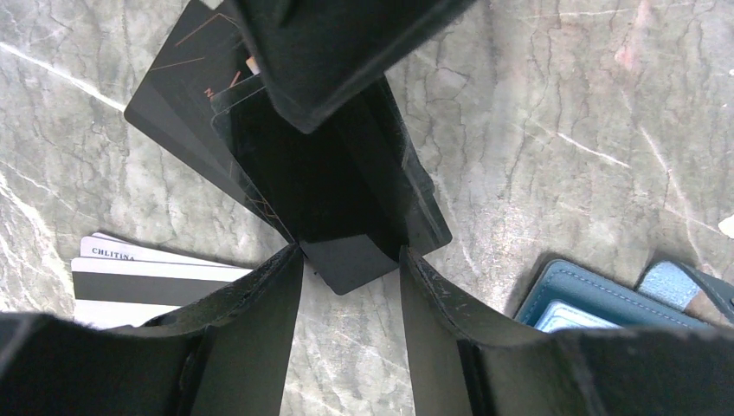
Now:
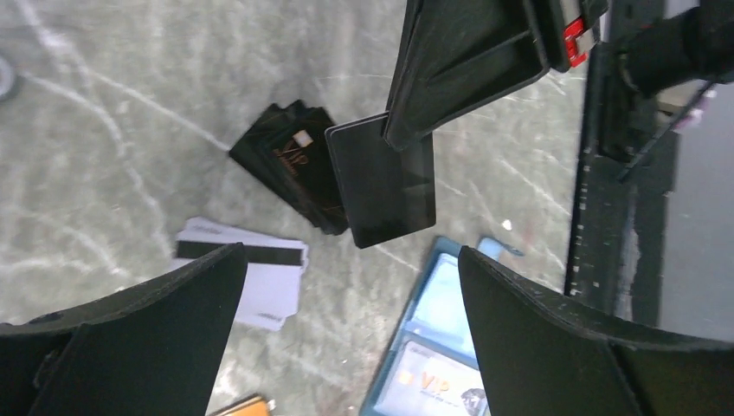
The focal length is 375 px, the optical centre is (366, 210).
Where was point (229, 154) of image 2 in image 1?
[128, 118]
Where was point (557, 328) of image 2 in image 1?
on the gripper
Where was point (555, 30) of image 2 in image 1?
moved
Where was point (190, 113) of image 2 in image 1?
[49, 48]
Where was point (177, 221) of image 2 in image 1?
[71, 240]
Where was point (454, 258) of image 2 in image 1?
[583, 315]
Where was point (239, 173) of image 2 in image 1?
[151, 153]
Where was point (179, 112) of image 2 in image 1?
[29, 47]
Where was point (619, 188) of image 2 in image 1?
out of view
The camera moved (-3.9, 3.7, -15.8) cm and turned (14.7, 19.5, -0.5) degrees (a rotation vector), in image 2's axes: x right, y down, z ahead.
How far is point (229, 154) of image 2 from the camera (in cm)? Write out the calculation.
Match in image 1: (128, 118)
Lens distortion: small
Corrected for the turn = (128, 118) rotated by (-14.7, -19.5, 0.5) degrees = (-95, 199)
Parallax in x = -95 - 229 = -324 px
Pixels from centre = -95 - 366 = -461 px
Depth = (focal length · move right - pixels from centre · move ahead) / parallax = (375 · (-3.9) - (-461) · (-15.8)) / (-324) = (-1462.5 - 7283.8) / (-324) = -8746.3 / (-324) = 27.0 cm
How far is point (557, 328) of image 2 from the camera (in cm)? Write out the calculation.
Match in image 1: it moves with the camera, so can't triangulate
Estimated depth ≈ 7.3 cm
